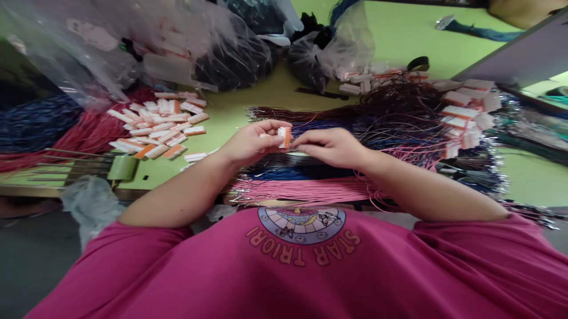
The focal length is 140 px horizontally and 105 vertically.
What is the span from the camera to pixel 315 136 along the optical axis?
194 millimetres

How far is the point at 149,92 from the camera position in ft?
1.110

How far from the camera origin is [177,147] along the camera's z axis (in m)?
0.306

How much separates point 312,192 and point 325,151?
14.6 centimetres

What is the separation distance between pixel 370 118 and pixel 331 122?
0.274ft

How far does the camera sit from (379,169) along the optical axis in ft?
0.642

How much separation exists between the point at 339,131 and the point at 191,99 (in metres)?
0.372

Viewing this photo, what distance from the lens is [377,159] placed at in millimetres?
193

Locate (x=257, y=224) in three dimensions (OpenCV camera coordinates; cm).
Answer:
(-4.1, 11.9, 19.3)

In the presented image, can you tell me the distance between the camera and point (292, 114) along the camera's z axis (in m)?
0.342

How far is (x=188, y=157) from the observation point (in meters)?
0.303

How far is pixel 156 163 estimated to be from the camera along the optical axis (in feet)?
1.031

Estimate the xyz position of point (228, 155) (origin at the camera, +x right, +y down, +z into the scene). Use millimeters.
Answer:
(-91, -11, 215)

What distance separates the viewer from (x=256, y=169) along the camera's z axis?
0.304m

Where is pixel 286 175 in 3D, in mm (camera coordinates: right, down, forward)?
(0, 44, 307)

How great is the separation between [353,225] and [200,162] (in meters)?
0.254

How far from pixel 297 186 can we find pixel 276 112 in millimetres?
239
